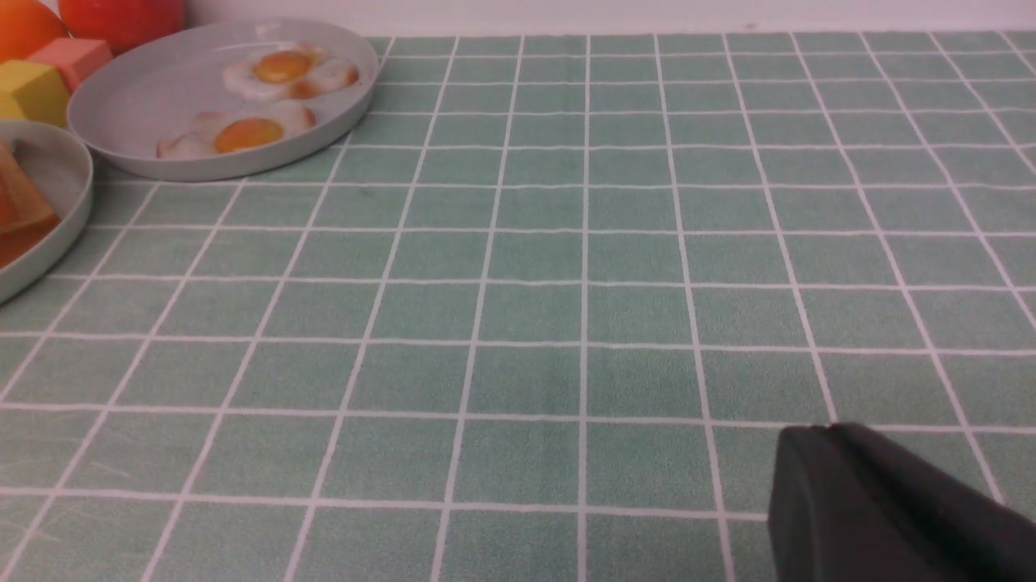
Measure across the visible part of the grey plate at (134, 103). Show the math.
Physical size ≈ 18.2 cm
Edges: (74, 131), (377, 69)
Apparent size = √((377 - 74)² + (131 - 69)²) = 309 px
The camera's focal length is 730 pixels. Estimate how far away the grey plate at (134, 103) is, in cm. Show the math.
Distance = focal length · physical size / apparent size = 730 · 18.2 / 309 = 43.0 cm
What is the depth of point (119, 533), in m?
0.259
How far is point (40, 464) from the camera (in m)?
0.282
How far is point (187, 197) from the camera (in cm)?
40.9
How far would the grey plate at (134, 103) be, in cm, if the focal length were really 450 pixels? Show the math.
Distance = focal length · physical size / apparent size = 450 · 18.2 / 309 = 26.5 cm
